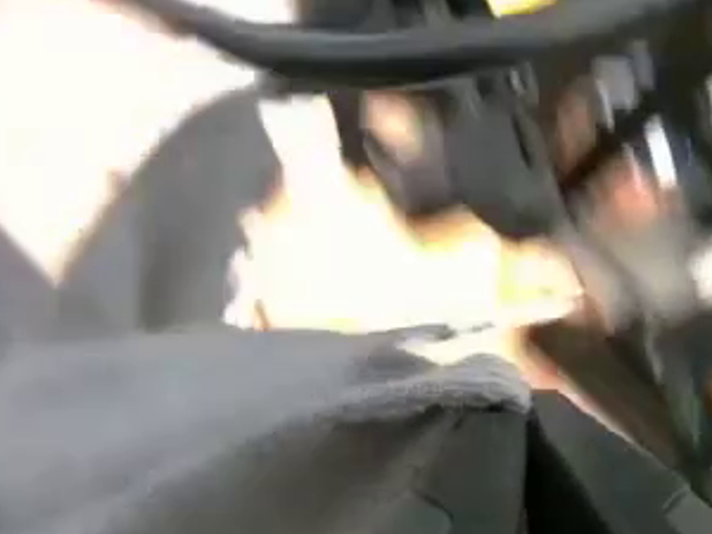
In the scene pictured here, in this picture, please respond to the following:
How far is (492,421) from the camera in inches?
3.60

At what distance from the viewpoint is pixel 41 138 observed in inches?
23.12

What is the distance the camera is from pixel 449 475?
7.6cm

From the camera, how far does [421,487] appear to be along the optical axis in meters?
0.07

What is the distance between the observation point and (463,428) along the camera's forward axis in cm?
9.1

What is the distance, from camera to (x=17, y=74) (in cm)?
61.4

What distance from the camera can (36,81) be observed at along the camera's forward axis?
2.019 feet

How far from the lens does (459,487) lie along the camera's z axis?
0.237ft

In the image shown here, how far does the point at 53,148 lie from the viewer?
58.8 cm
